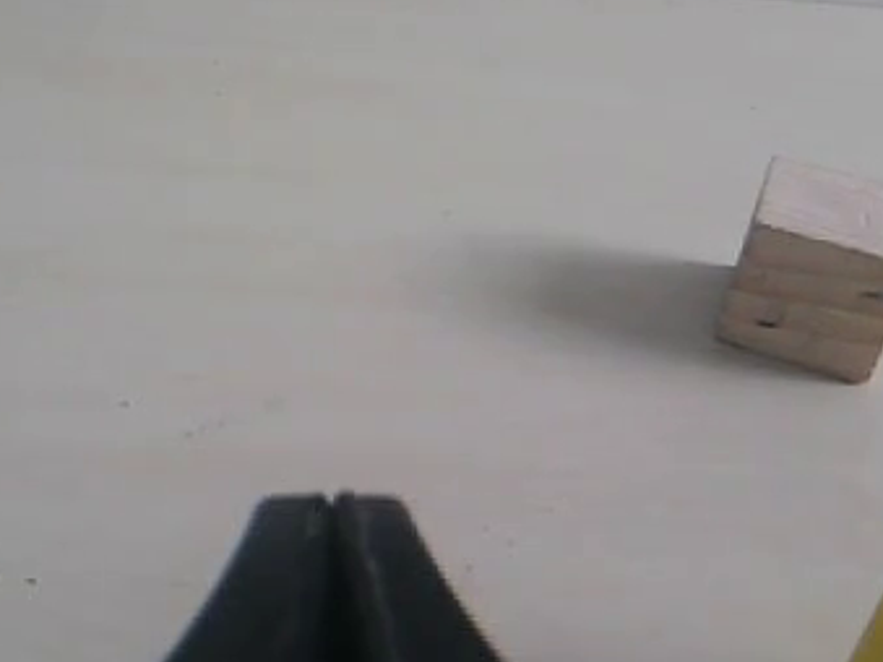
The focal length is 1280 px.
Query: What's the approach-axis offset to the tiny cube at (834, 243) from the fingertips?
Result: 27.7 centimeters.
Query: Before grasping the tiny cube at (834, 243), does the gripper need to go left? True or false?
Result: False.
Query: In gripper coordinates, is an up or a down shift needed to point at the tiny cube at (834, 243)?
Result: Down.
